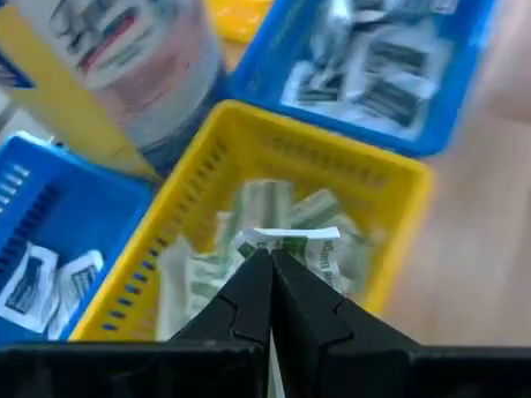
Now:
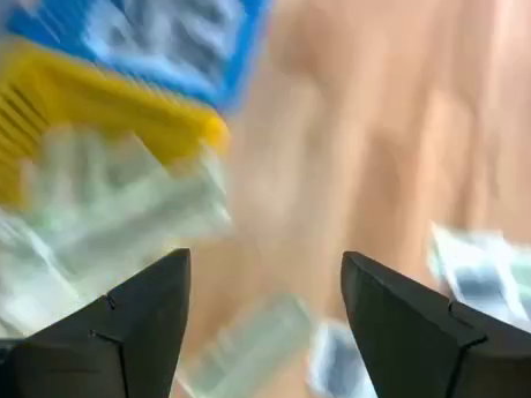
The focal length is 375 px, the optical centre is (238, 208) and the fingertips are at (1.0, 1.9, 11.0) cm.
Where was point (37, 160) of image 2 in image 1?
[231, 212]
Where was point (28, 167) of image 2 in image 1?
[222, 218]
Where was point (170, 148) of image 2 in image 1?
[368, 204]
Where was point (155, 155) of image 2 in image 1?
[348, 214]
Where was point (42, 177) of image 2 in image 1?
[232, 224]
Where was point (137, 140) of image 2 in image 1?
[331, 198]
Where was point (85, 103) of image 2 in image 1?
[281, 156]
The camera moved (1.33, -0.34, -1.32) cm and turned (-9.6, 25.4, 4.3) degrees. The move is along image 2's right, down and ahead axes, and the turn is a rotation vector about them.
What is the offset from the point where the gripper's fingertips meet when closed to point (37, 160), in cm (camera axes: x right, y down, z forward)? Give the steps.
In image 1: (231, 212)
Lens distortion: small, but the parallax is too slight for a reliable depth
Depth by eye ~ 20.9 cm
Right of the camera = (x - centre x) * depth / focal length = (37 - 238) * 20.9 / 375 = -11.2 cm
Down from the camera = (y - centre y) * depth / focal length = (160 - 208) * 20.9 / 375 = -2.7 cm
From the fingertips = (right, down, depth) - fingertips = (-11.2, -2.7, 20.9) - (1.0, 1.9, 11.0) = (-12.2, -4.6, 9.9) cm
If I closed now, would that point be between the fingertips? no
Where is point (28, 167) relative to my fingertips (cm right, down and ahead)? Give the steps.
In image 1: (222, 218)
Lens distortion: small
Without the rotation = (222, 218) rotated by (9.6, -25.4, -4.3) degrees = (37, 159)
Shift in x = 37 - 28 = 9 px, too small to triangulate
Depth by eye ~ 21.2 cm
Right of the camera = (x - centre x) * depth / focal length = (28 - 238) * 21.2 / 375 = -11.9 cm
Down from the camera = (y - centre y) * depth / focal length = (167 - 208) * 21.2 / 375 = -2.3 cm
From the fingertips = (right, down, depth) - fingertips = (-11.9, -2.3, 21.2) - (1.0, 1.9, 11.0) = (-12.9, -4.2, 10.2) cm
If I closed now, would that point be between the fingertips? no
